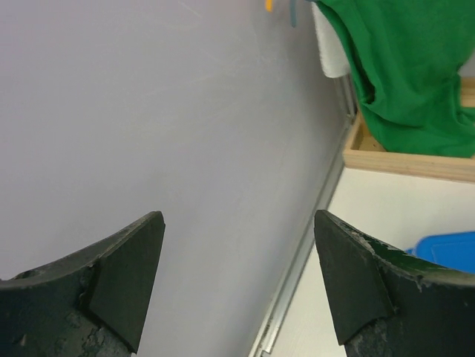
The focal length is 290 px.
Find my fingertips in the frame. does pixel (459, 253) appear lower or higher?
Lower.
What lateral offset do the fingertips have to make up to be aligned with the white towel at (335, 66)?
Right by 6.4 inches.
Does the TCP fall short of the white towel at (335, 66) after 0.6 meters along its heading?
No.
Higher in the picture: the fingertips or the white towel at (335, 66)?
The white towel at (335, 66).
